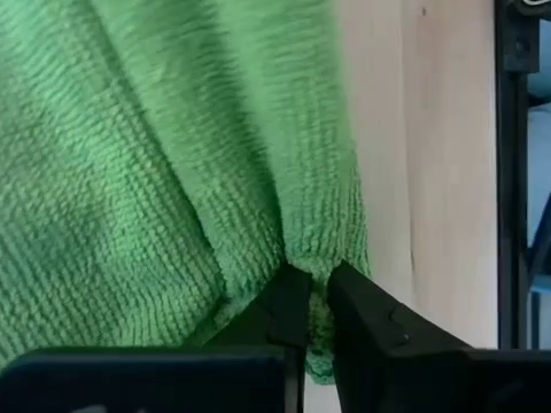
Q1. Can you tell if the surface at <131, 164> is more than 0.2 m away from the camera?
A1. No

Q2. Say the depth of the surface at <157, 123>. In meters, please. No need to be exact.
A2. Around 0.09 m.

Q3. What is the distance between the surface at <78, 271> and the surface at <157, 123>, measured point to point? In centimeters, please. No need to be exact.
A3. Around 4 cm, point to point.

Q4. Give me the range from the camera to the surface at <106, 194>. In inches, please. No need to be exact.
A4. Looks like 4 in.

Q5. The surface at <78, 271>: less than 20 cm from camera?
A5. Yes

